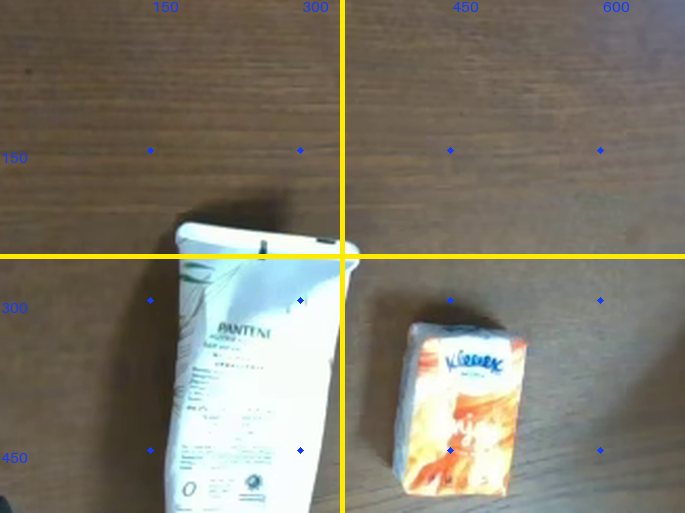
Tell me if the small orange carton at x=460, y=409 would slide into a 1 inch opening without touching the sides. No.
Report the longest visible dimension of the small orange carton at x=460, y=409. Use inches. Best guess, 3.0 inches.
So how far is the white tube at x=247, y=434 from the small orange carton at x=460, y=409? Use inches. My estimate is 3.7 inches.
